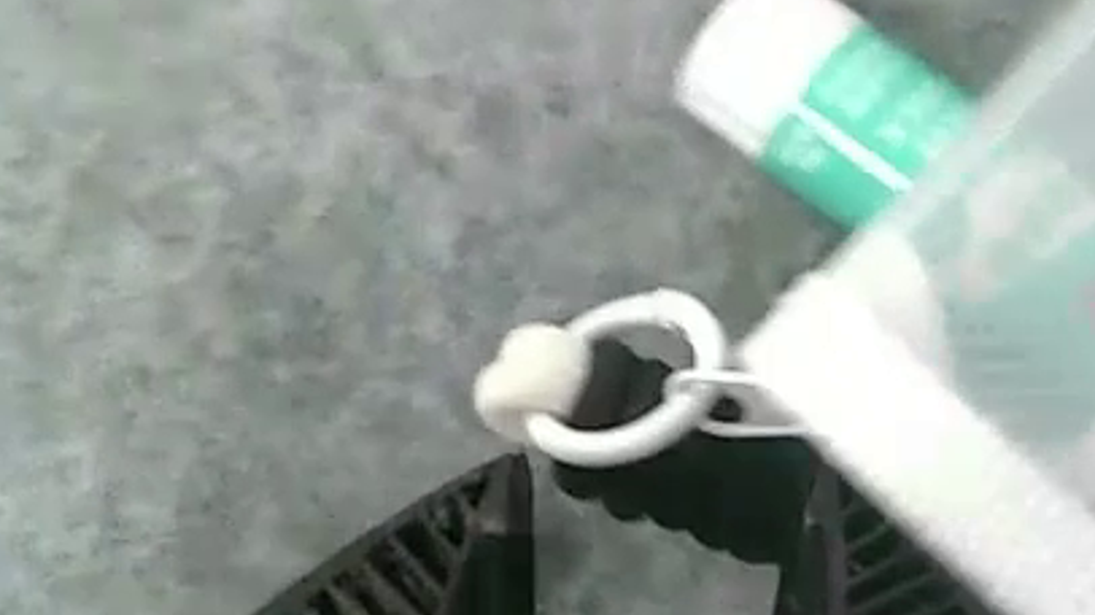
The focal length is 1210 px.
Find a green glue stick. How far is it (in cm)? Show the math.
Position in the image: (837, 111)
Edge pixels: (708, 19), (921, 172)
Size in pixels = √((921 − 708)² + (172 − 19)²) = 262 px
Actual size ≈ 3.3 cm
Depth = focal length × actual size / size in pixels = 1210 × 3.3 / 262 = 15.2 cm
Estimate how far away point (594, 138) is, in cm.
17.1
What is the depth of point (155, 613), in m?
0.188
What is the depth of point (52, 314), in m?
0.197
